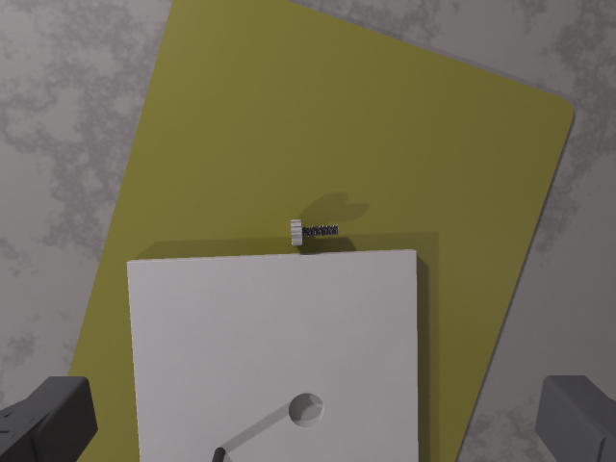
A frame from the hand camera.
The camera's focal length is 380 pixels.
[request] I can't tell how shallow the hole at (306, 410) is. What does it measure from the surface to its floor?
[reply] 0.9 cm
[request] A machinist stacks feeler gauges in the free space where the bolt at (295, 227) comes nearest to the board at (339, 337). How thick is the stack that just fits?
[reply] 0.7 cm
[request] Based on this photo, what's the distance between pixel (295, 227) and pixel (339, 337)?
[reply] 8.9 cm
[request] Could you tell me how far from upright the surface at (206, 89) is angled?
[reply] 90 degrees
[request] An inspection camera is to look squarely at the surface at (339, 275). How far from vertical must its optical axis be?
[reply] 0 degrees
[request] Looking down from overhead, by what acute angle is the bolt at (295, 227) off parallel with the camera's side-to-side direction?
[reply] 3 degrees
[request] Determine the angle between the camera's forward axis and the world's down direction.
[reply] 5 degrees
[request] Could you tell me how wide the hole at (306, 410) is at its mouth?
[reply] 2.7 cm
